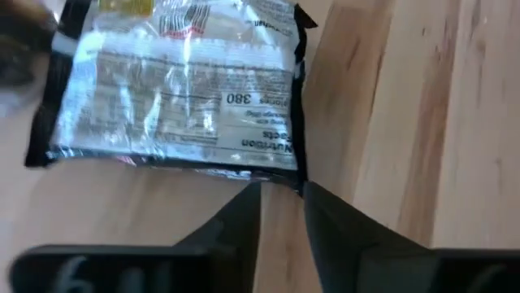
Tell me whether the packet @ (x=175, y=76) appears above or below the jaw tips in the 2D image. above
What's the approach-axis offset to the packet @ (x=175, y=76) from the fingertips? 42 millimeters
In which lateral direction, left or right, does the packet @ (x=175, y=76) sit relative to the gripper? left
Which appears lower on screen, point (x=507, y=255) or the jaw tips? point (x=507, y=255)
